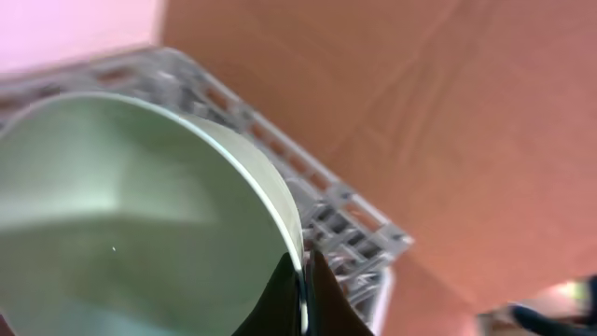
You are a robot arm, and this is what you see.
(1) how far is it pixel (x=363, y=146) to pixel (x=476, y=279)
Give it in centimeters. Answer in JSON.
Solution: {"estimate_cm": 31.5}
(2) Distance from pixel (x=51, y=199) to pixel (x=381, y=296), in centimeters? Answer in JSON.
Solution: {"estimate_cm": 41.4}
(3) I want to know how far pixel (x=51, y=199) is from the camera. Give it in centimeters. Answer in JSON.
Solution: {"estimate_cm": 12.7}
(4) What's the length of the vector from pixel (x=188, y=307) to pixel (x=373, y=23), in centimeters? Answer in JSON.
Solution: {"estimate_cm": 40.1}
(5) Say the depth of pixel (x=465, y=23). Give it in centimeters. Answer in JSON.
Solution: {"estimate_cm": 36.2}
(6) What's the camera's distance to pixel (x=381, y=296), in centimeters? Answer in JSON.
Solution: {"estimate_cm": 42.9}
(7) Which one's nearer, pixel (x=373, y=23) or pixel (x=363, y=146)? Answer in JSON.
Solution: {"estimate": "pixel (x=373, y=23)"}
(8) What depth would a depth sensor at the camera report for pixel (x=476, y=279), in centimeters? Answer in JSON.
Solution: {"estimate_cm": 53.2}
